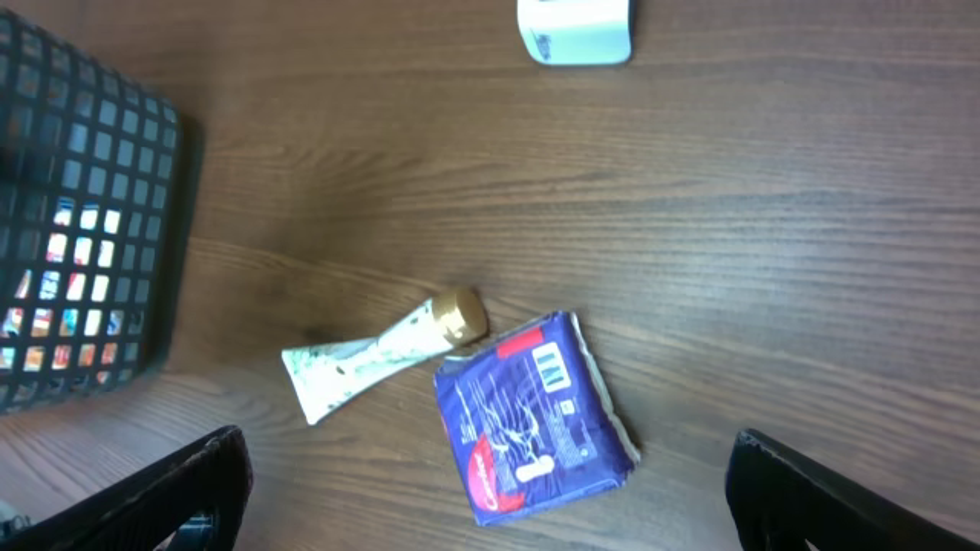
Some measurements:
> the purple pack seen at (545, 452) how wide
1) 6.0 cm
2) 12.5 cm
2)
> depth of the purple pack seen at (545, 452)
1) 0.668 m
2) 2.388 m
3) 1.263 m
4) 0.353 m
4)
